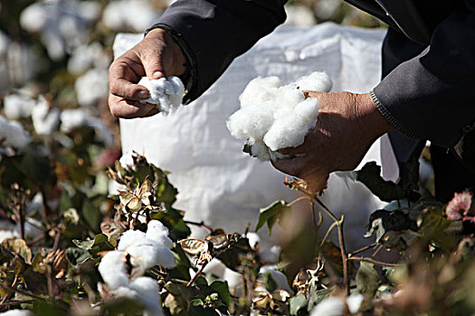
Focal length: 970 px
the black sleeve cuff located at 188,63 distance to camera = 4 ft.
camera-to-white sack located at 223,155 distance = 5 ft.
